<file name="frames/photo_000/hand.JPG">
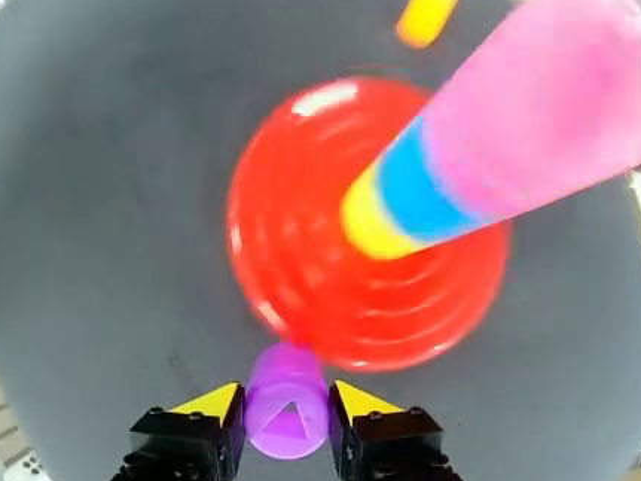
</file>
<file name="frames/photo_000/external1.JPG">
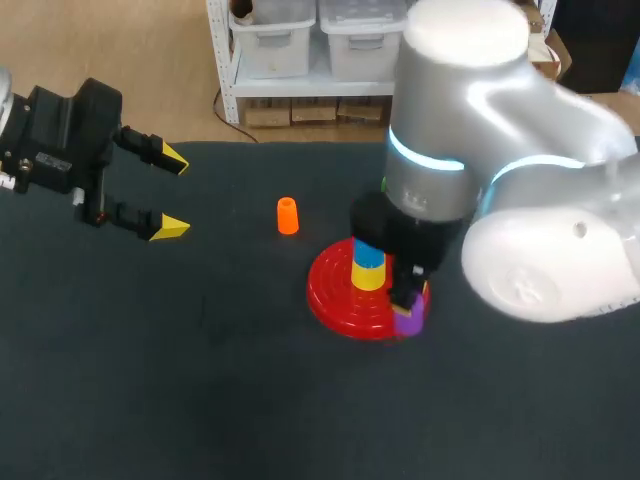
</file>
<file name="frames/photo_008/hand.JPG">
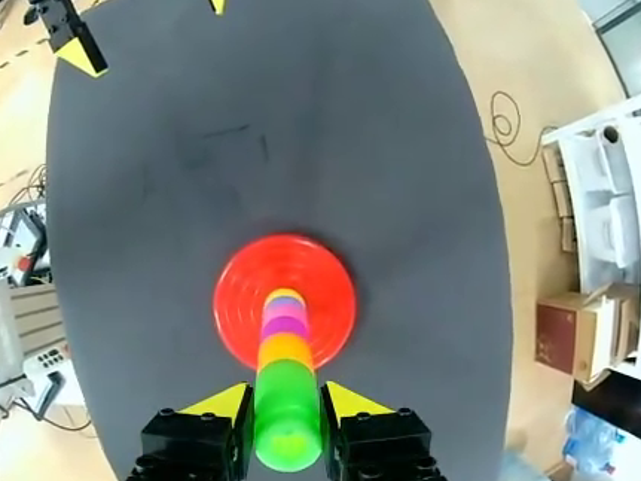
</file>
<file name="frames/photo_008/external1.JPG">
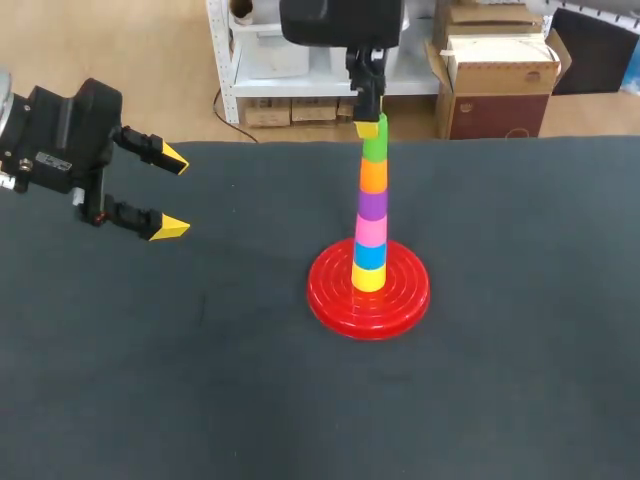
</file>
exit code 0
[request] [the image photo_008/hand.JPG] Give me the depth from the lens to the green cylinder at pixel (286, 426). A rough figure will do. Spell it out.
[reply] nine centimetres
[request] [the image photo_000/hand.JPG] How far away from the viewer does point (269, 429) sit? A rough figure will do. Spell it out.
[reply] ten centimetres
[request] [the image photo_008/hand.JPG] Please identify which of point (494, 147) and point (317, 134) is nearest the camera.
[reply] point (317, 134)
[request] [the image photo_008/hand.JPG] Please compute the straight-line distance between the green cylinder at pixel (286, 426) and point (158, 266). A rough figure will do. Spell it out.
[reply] thirty-three centimetres
